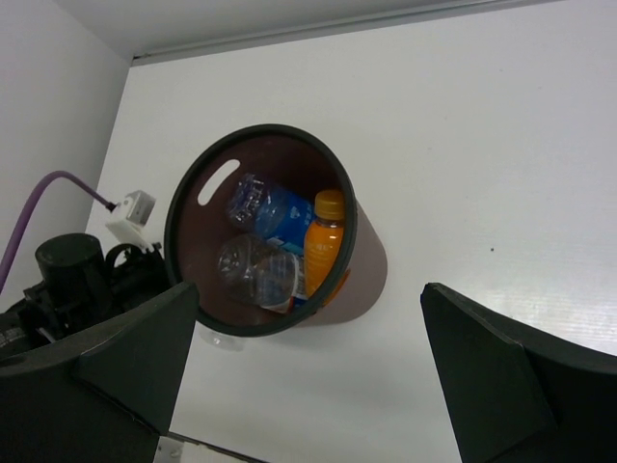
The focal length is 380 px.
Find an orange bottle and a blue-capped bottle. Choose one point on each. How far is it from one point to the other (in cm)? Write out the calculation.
Orange bottle: pixel (324, 233), depth ≈ 38.4 cm
Blue-capped bottle: pixel (264, 209), depth ≈ 40.3 cm
Offset across the image ≈ 6.8 cm
Depth offset = 40.3 - 38.4 = 1.9 cm
Straight-line distance = √(offset across the image² + depth offset²) = √(6.8² + 1.9²) = 7.1 cm
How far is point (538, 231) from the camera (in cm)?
47.8
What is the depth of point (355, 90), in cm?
62.6
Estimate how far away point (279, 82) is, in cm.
68.9
